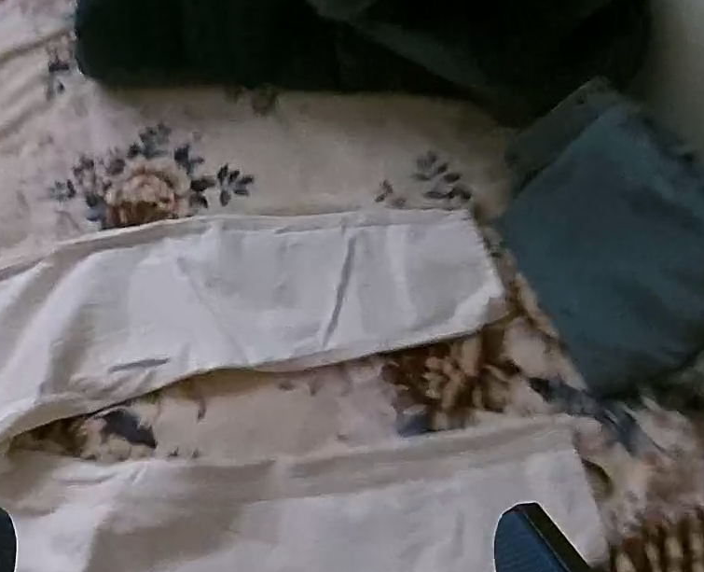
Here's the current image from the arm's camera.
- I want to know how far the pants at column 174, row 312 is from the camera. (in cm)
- 49.6 cm
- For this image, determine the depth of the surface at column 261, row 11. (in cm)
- 61.0 cm
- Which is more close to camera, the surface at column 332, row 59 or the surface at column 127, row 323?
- the surface at column 127, row 323
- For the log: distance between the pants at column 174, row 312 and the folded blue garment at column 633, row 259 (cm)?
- 44.6 cm
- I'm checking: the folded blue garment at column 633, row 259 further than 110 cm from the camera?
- no
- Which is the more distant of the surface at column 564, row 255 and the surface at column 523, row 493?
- the surface at column 564, row 255
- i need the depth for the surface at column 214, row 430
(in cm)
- 45.0 cm
